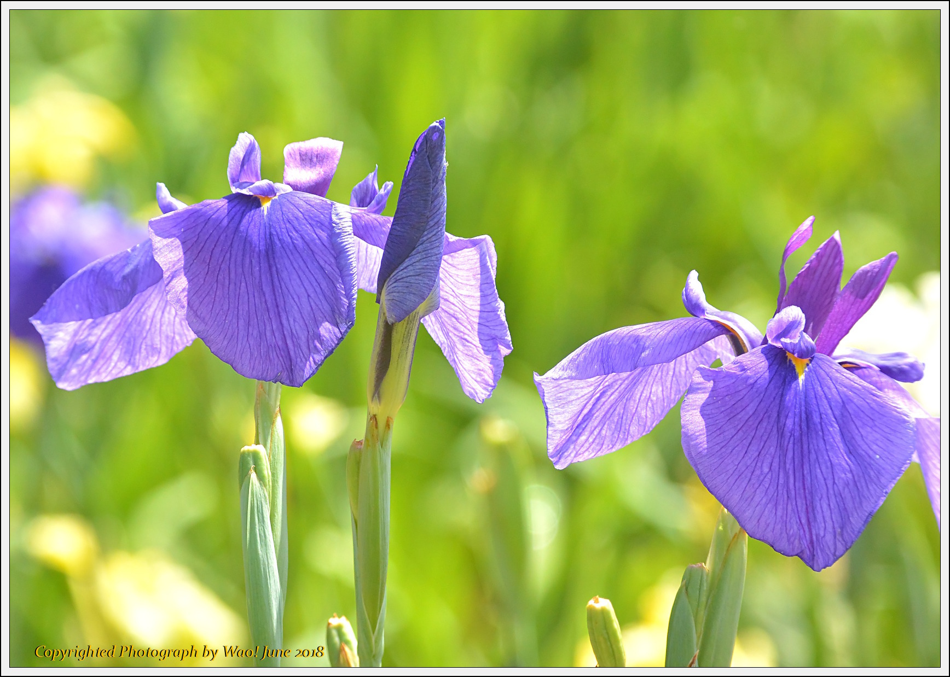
The breadth of the green flower stem near 378,477 is about 1.3 centimetres.
The breadth of the japanese iris bloom near 760,406 is about 11.6 centimetres.
The green flower stem near 378,477 lies at roughly 37.9 centimetres from the camera.
